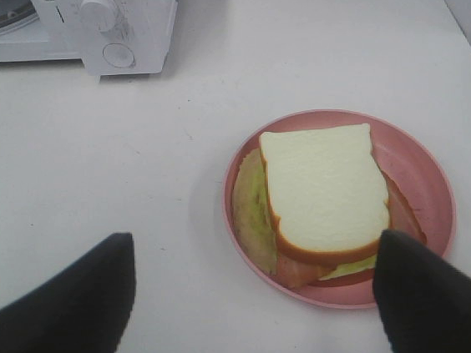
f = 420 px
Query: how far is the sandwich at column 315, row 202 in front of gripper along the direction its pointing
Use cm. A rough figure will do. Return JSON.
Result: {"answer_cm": 21}
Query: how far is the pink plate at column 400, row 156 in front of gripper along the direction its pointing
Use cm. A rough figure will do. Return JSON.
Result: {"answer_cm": 29}
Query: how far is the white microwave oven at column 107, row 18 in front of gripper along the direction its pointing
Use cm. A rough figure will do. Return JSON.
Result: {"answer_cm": 36}
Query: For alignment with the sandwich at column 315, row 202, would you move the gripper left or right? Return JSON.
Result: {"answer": "right"}
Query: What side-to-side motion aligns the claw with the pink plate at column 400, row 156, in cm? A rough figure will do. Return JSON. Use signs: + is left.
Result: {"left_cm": -15}
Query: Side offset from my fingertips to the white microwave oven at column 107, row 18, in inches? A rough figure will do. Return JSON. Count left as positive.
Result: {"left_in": 6}
